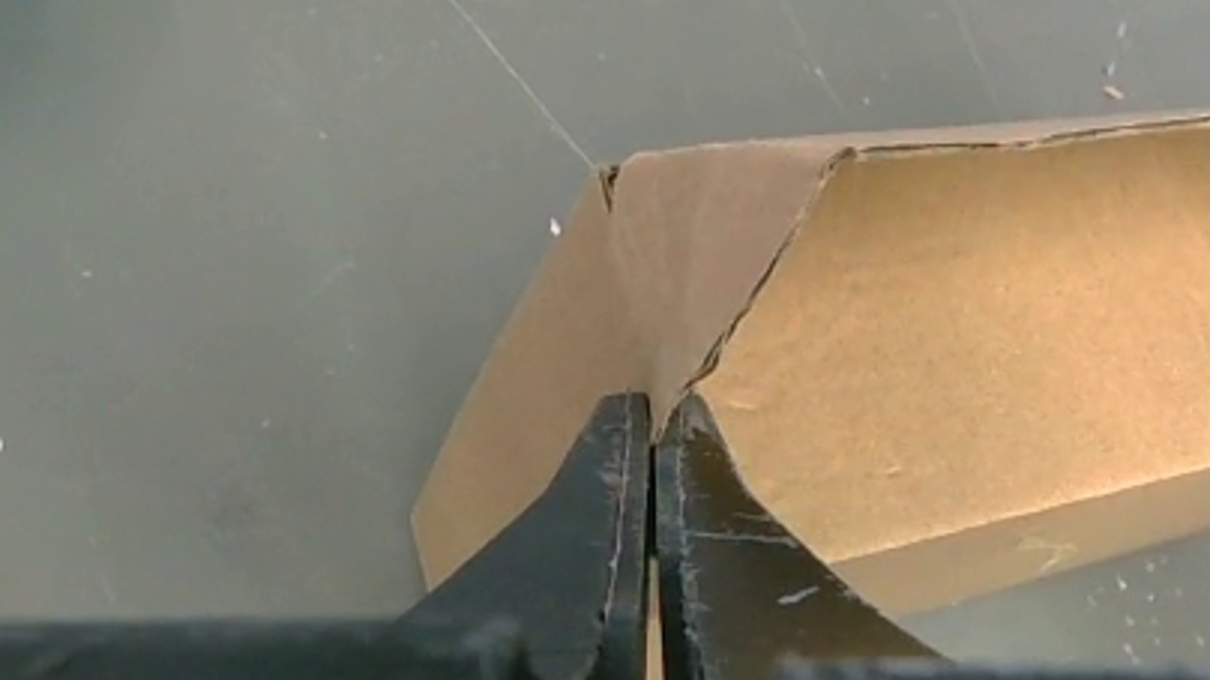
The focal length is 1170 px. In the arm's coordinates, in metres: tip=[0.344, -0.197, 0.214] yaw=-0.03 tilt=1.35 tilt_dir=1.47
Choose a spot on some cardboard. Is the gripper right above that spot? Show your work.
Cardboard: pixel (995, 354)
Going straight down, the gripper lands at: (654, 425)
Gap right in the image: about 0.054 m
Gap up in the image: about 0.019 m
Image right, in the arm's axes = (cos(yaw), sin(yaw)) = (cos(-0.03), sin(-0.03)) = (1.000, -0.030)
Image up, in the arm's axes = (-sin(yaw), cos(yaw)) = (0.030, 1.000)
Move = gap right * image right + gap up * image up = 0.054 * (1.000, -0.030) + 0.019 * (0.030, 1.000) = (0.055, 0.017) m
New position = tip + move = (0.344, -0.197) + (0.055, 0.017) = (0.399, -0.180) m
Length of the move = sqrt(0.055^2 + 0.017^2) = 0.058 m
Lined up (within 0.02 m)? 0.058 >= 0.02, so no
